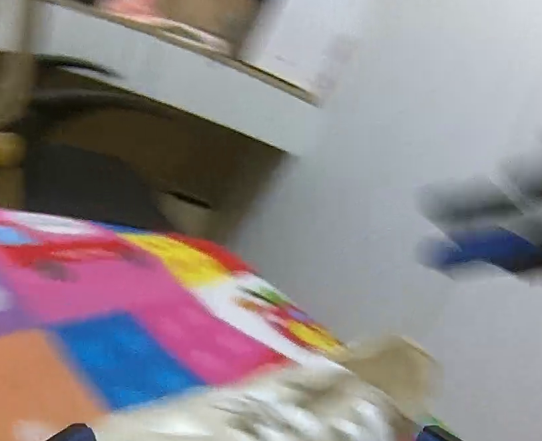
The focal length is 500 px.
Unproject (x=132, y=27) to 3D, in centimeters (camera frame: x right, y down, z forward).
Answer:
(-33.8, -49.7, 115.7)

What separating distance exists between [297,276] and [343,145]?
1.083 ft

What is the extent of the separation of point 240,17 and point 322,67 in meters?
0.485

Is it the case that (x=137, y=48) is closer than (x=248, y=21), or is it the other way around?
(x=137, y=48)

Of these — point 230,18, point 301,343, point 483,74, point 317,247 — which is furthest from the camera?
point 230,18

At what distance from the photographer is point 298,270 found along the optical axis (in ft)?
3.875

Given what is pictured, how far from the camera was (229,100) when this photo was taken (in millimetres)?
1292

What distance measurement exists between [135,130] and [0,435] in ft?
5.038

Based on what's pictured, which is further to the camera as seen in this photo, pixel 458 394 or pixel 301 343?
pixel 458 394

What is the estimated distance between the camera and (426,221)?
0.848 meters

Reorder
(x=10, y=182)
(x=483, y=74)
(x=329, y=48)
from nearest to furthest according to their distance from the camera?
1. (x=10, y=182)
2. (x=483, y=74)
3. (x=329, y=48)

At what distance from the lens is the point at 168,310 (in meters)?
0.380

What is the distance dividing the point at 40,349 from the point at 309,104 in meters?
1.202

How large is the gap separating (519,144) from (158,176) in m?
1.292

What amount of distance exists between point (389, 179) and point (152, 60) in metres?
0.656

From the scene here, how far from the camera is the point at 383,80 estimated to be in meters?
1.103

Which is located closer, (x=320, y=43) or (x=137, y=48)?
(x=137, y=48)

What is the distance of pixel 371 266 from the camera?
0.946m

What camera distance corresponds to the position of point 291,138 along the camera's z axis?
1373 mm

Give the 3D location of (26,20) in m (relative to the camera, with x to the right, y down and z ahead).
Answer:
(-0.328, -0.290, 0.590)

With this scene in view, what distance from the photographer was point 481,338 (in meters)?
0.670

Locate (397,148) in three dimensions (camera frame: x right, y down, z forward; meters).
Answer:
(0.255, -0.151, 0.981)

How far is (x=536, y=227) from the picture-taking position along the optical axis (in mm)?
227
